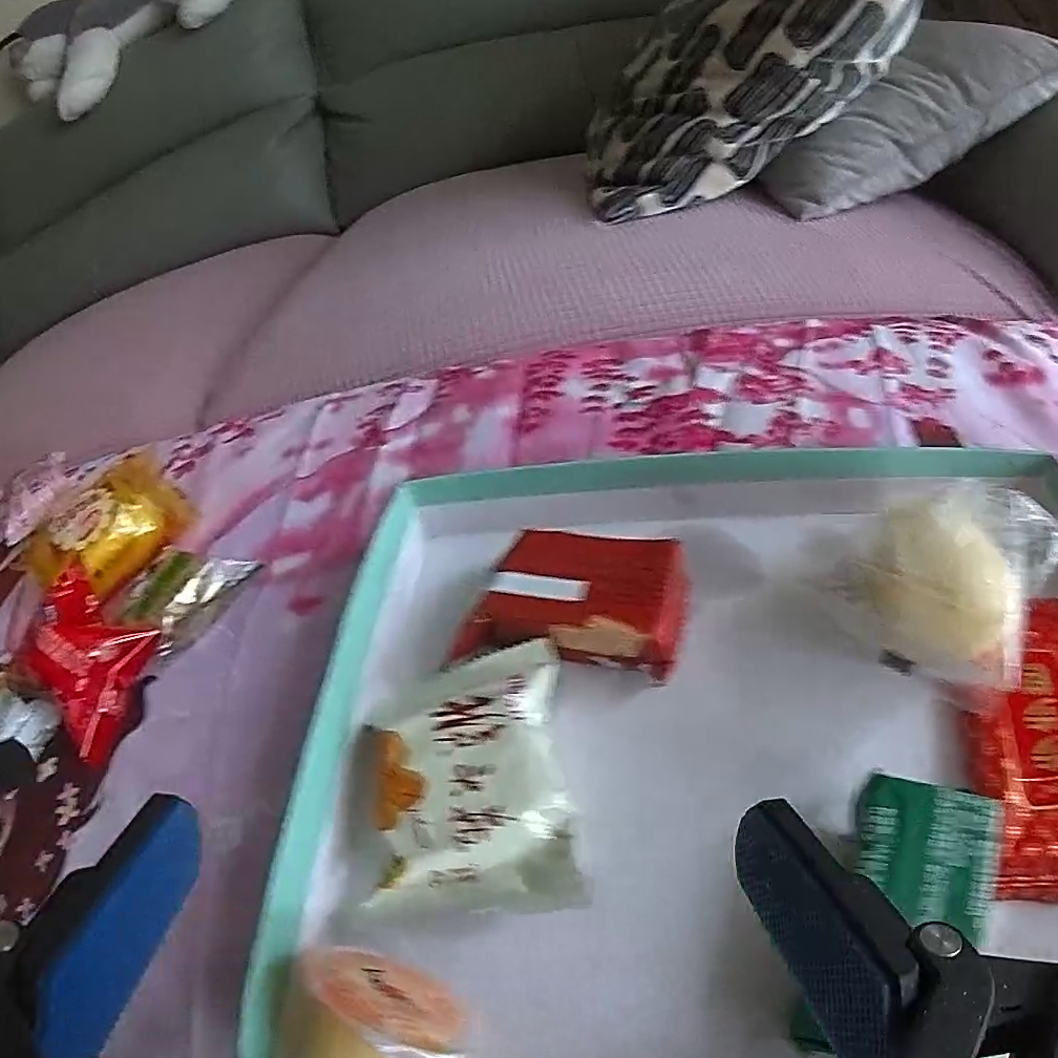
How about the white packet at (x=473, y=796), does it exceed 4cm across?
yes
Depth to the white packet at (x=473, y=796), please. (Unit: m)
~0.178m
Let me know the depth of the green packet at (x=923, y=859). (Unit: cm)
~12.1cm
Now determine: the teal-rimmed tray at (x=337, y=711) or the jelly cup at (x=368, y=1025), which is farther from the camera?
the teal-rimmed tray
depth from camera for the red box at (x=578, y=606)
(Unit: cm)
~20.4cm
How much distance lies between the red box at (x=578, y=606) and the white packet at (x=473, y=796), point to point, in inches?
~2.7in
